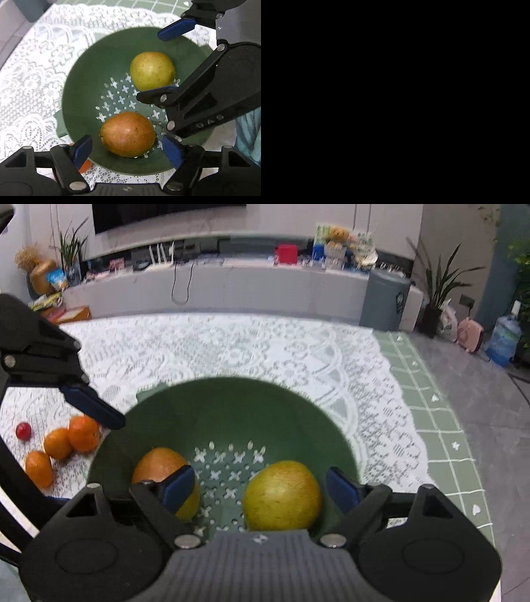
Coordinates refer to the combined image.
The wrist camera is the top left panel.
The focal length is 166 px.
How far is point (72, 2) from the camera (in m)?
0.43
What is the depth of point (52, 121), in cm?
27.2
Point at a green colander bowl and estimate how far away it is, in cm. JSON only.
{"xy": [91, 74], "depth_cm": 22.7}
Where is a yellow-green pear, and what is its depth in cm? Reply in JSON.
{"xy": [152, 70], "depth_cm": 21.0}
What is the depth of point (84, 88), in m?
0.22
